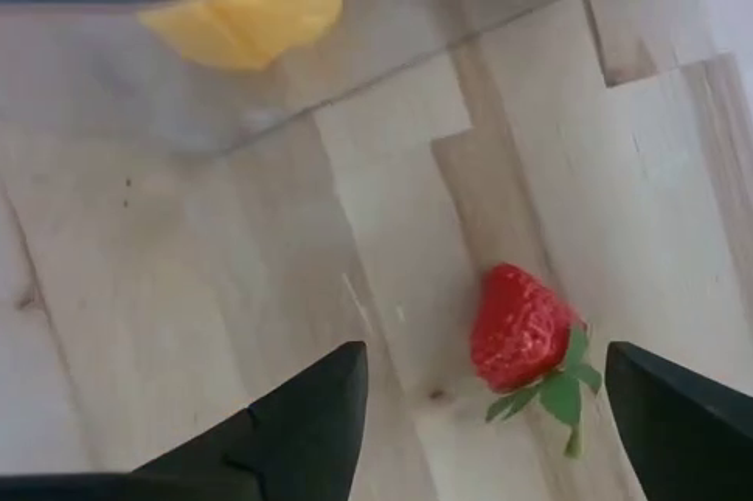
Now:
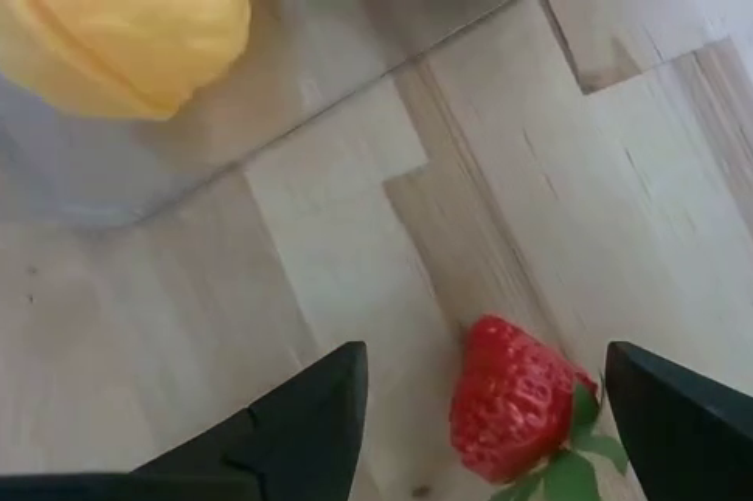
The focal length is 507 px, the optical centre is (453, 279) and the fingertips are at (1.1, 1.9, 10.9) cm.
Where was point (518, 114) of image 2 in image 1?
[550, 97]
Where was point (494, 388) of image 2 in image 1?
[511, 319]
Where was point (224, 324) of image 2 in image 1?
[289, 246]
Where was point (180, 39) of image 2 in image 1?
[297, 16]
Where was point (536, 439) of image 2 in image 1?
[540, 360]
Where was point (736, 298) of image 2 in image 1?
[702, 273]
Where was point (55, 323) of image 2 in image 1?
[146, 229]
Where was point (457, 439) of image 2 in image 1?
[476, 354]
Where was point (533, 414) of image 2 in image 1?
[540, 341]
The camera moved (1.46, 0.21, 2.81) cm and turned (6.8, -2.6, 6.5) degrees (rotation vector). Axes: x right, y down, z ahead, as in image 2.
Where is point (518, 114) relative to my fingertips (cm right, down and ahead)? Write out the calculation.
Match in image 1: (550, 97)
Lens distortion: small
Without the rotation = (550, 97) rotated by (-6.8, 2.6, -6.5) degrees = (553, 150)
Disparity in y = 150 - 114 = 36 px
Pixels from centre = 150 - 279 = -129 px
Depth = (focal length × move down - pixels from centre × move ahead) / disparity = (507 × 0.21 - (-129) × 2.81) / 36 = (106.47 - (-362.49)) / 36 = 468.96 / 36 = 13.0 cm
Right of the camera = (x - centre x) × depth / focal length = (518 - 453) × 13.0 / 507 = 1.7 cm
Down from the camera = (y - centre y) × depth / focal length = (114 - 279) × 13.0 / 507 = -4.2 cm
Offset = (right, down, depth) - fingertips = (1.7, -4.2, 13.0) - (1.1, 1.9, 10.9) = (0.6, -6.1, 2.1) cm
Between the fingers? no
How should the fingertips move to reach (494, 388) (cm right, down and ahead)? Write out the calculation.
Match in image 1: (511, 319)
Lens distortion: small
Without the rotation = (511, 319) rotated by (-6.8, 2.6, -6.5) degrees = (543, 372)
Disparity in x = 543 - 494 = 49 px
Pixels from centre = 543 - 453 = 90 px
Depth = (focal length × move right - pixels from centre × move ahead) / disparity = (507 × 1.46 - 90 × 2.81) / 49 = (740.22 - 252.9) / 49 = 487.32 / 49 = 9.9 cm
Right of the camera = (x - centre x) × depth / focal length = (494 - 453) × 9.9 / 507 = 0.8 cm
Down from the camera = (y - centre y) × depth / focal length = (388 - 279) × 9.9 / 507 = 2.1 cm
Offset = (right, down, depth) - fingertips = (0.8, 2.1, 9.9) - (1.1, 1.9, 10.9) = (-0.3, 0.2, -1.0) cm
Between the fingers? yes
